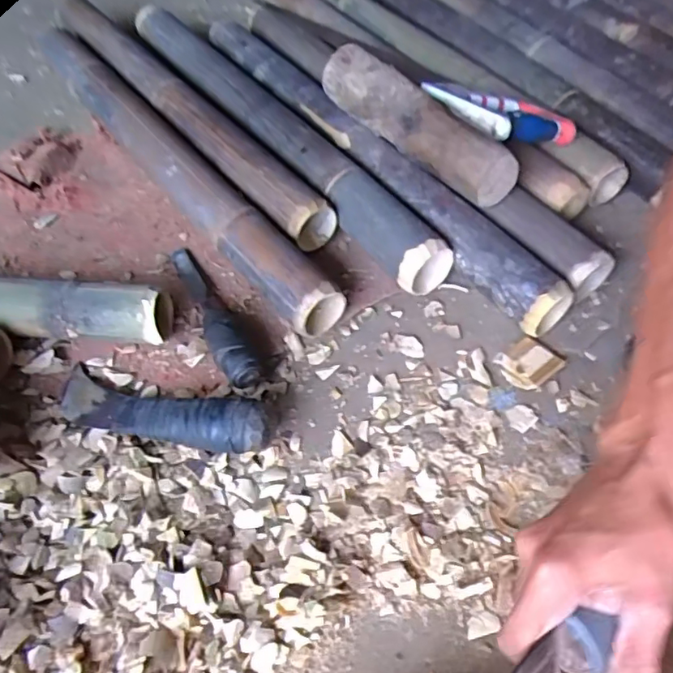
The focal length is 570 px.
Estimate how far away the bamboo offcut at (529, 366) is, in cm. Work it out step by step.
Opposite edges: (506, 380), (548, 348)
Physical size ≈ 5.0 cm
Size in pixels = √((548 - 506)² + (380 - 348)²) = 53 px
Depth = focal length · physical size / size in pixels = 570 · 5.0 / 53 = 53.8 cm
